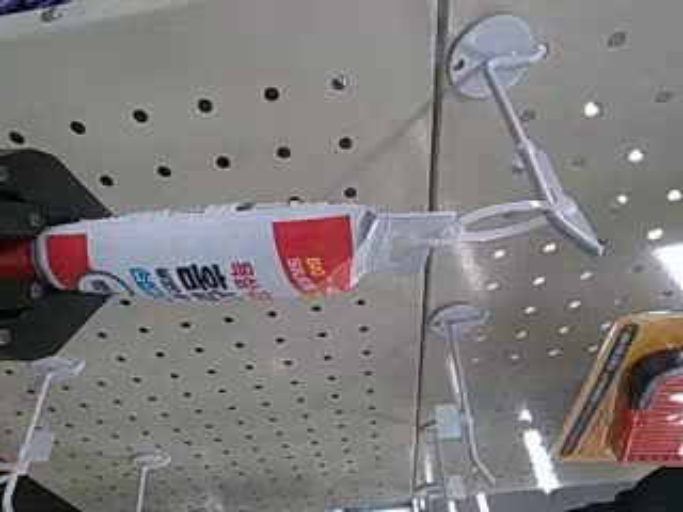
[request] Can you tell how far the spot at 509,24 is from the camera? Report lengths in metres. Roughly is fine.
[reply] 0.18 metres.
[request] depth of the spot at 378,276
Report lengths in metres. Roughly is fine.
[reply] 0.28 metres.
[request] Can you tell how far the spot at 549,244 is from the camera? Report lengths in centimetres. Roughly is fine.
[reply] 28 centimetres.
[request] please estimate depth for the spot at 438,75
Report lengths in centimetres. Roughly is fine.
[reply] 20 centimetres.
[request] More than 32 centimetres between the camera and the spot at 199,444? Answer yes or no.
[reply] Yes.
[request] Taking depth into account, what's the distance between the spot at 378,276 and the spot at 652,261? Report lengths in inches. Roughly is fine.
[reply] 6 inches.
